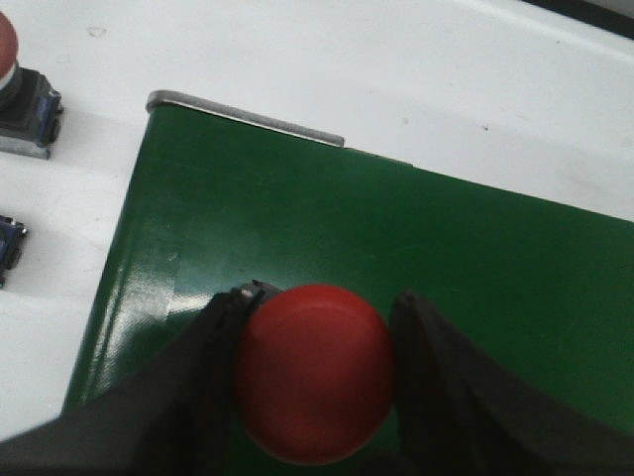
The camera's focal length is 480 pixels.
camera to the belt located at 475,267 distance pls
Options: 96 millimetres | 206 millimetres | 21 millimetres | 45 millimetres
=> 206 millimetres
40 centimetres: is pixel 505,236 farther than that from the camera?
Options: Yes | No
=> No
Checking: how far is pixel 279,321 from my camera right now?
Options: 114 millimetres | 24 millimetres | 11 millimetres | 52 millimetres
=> 114 millimetres
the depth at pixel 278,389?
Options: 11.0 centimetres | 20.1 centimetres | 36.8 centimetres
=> 11.0 centimetres
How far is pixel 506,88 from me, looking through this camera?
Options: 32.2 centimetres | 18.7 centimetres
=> 32.2 centimetres
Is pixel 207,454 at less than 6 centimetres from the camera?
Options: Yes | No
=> No
